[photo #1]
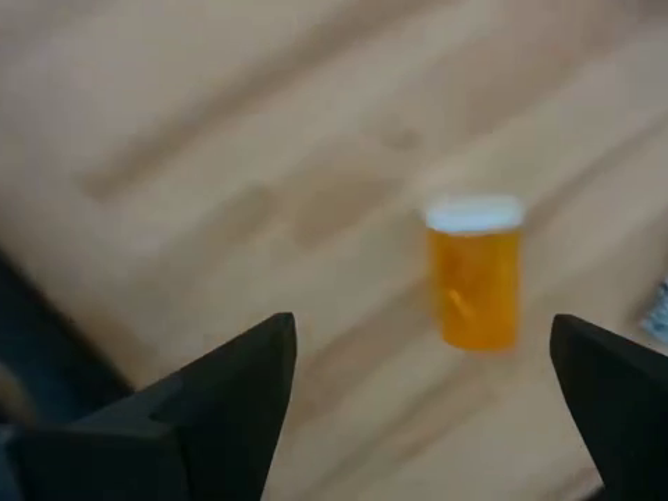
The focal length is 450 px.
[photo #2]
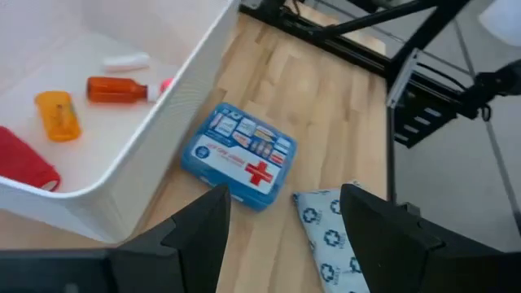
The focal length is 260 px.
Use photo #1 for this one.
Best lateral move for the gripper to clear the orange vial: left.
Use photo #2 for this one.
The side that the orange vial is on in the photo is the left.
